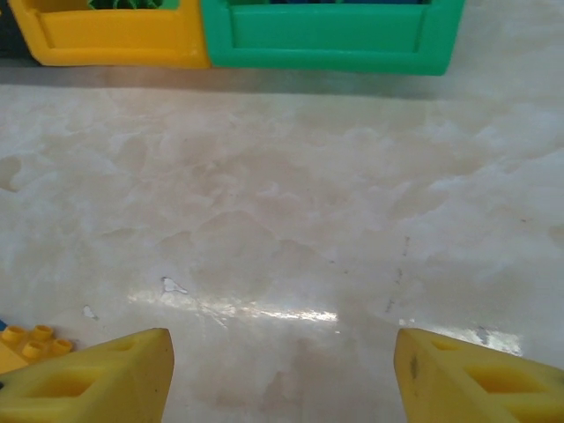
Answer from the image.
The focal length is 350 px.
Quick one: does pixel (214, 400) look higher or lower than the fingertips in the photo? lower
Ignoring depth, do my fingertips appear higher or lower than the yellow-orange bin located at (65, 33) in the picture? lower
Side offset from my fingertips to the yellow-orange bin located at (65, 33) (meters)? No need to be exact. left 0.13 m
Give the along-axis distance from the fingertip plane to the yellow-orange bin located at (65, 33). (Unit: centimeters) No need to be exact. approx. 16 cm
